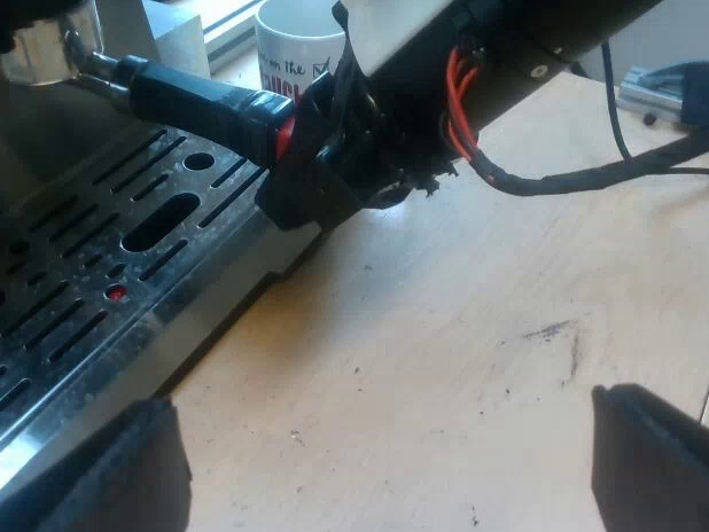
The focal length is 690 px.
As the crow flies, the spot at pixel <260, 308> to the espresso machine located at <25, 150> is 15.9 cm.
As the crow flies, the bare table located at <473, 276> to the slotted drip tray located at <101, 259> is 22.5 cm.
As the crow flies, the spot at pixel <504, 157> to the spot at pixel <187, 261> is 28.0 cm.
As the crow flies, the spot at pixel <469, 287> to the spot at pixel <448, 239> is 4.7 cm.
As the crow flies, the spot at pixel <135, 127> to the spot at pixel <386, 127> is 25.3 cm.
The camera is separated from the spot at pixel <504, 157> by 54.7 cm.
The depth gap between the slotted drip tray located at <101, 259> and the farther bare table located at <473, 276> is 7.2 cm.
